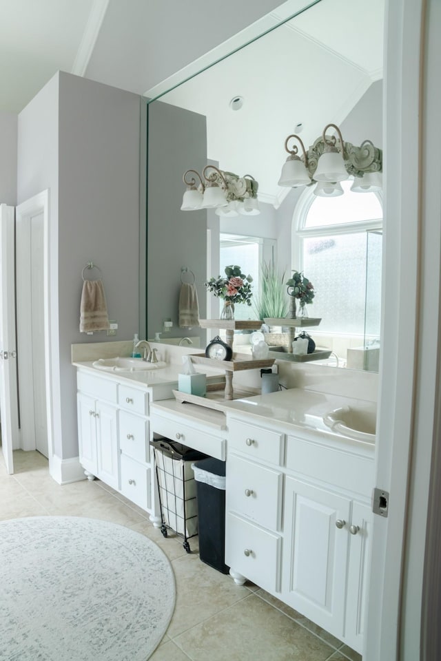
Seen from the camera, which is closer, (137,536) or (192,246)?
(137,536)

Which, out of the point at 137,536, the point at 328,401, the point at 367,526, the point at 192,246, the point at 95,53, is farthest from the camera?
the point at 95,53

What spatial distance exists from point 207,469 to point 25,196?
2829 mm

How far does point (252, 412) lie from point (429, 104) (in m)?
1.40

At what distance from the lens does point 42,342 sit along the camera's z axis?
13.1 ft

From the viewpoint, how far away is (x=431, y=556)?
0.87 metres

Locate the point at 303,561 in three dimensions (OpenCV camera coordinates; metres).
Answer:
(0.32, 0.89, 1.81)

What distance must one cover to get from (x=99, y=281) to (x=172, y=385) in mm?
1126

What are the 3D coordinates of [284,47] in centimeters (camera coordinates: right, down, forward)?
(34, -151, 252)

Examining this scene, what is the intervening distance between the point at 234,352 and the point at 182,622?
4.21ft

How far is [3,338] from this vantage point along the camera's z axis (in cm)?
356

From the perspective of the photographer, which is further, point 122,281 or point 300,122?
point 122,281

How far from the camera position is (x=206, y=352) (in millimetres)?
2586

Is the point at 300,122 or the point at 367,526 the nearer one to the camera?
the point at 367,526

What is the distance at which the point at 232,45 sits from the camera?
2.76 m

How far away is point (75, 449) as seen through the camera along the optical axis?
3.46 metres

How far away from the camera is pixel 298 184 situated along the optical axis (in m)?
2.40

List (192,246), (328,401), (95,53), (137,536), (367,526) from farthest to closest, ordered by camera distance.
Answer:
1. (95,53)
2. (192,246)
3. (137,536)
4. (328,401)
5. (367,526)

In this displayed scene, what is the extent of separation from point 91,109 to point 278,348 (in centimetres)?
224

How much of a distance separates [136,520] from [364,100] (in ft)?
8.51

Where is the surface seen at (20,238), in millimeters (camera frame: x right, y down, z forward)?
(-1639, -753, 3854)

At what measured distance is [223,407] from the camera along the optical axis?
2.14m

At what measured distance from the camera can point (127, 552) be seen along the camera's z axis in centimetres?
250
